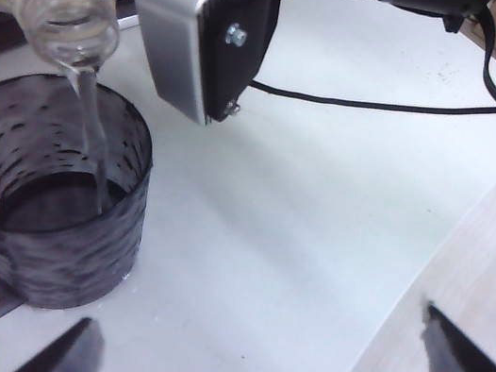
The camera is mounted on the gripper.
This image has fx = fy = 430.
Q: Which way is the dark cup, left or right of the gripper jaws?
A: left
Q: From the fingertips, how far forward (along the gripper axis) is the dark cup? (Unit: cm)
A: 7.3 cm
